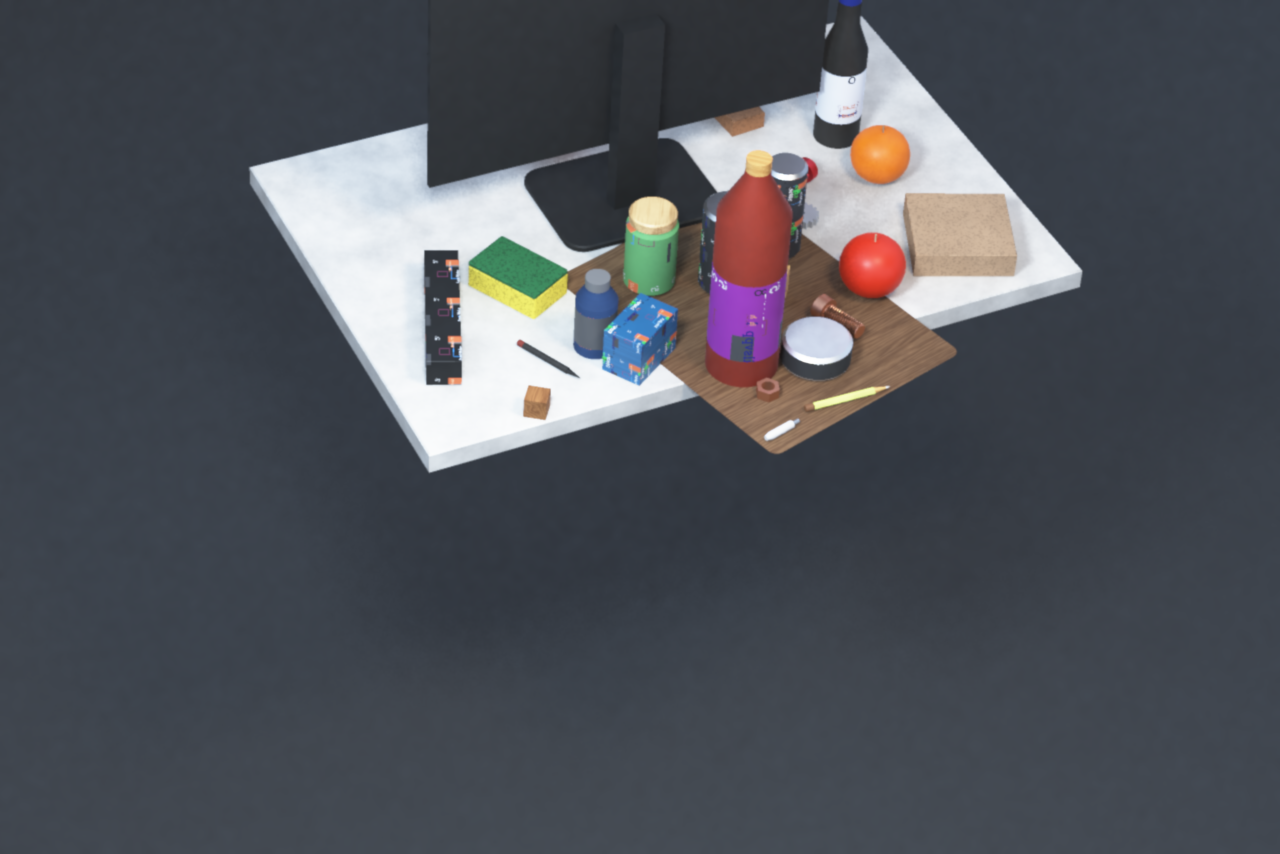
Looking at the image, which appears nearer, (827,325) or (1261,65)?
(827,325)

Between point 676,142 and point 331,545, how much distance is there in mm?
833

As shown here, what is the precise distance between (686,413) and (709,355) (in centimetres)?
99.5

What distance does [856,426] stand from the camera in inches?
202.12

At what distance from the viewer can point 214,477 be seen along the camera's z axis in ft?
16.369

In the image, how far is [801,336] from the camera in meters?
4.165

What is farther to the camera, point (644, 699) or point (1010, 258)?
point (644, 699)

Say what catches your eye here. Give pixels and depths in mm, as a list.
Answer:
- bolt (835, 314): 4216 mm
- can (816, 348): 4150 mm

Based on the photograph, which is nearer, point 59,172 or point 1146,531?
point 1146,531

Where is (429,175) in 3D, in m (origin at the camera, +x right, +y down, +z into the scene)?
(-0.256, -0.306, 4.232)

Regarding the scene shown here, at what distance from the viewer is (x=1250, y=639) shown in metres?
4.844

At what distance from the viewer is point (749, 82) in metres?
4.364

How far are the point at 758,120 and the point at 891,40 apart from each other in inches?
54.90

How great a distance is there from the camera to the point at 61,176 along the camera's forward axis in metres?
5.483

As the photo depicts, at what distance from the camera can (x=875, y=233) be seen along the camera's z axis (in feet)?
13.970

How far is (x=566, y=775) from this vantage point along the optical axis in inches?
181.01

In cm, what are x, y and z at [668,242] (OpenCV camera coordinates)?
(3.4, -22.3, 420.6)

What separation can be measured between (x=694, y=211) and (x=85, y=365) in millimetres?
1199
